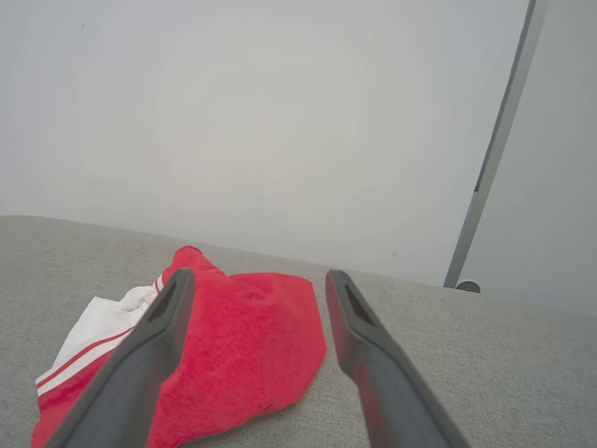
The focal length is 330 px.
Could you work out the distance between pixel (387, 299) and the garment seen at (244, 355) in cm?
21.8 centimetres
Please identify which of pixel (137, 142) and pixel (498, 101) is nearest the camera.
pixel (498, 101)
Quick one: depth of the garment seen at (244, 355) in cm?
22.9 centimetres
